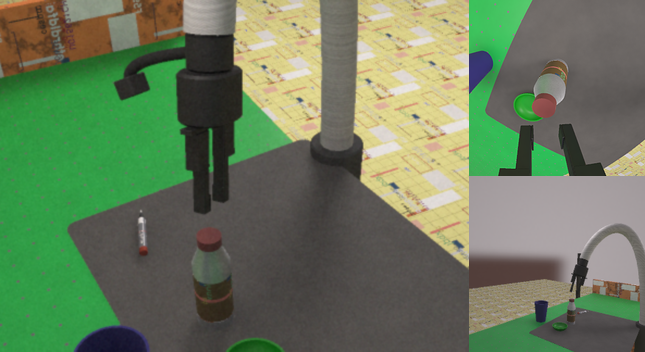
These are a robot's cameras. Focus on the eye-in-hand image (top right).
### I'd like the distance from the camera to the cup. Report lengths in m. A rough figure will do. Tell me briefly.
The camera depth at the cup is 0.24 m.

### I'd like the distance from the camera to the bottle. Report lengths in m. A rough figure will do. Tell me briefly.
The camera depth at the bottle is 0.19 m.

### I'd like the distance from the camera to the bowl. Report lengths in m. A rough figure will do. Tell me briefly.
The camera depth at the bowl is 0.36 m.

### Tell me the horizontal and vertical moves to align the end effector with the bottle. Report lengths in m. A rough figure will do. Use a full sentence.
The end effector points straight at the bottle after shifting 0.01 m right and 0.02 m up.

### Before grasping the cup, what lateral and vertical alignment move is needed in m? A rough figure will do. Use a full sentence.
The sideways and vertical offset from the gripper's axis to the cup is 0.13 m left and 0.03 m up.

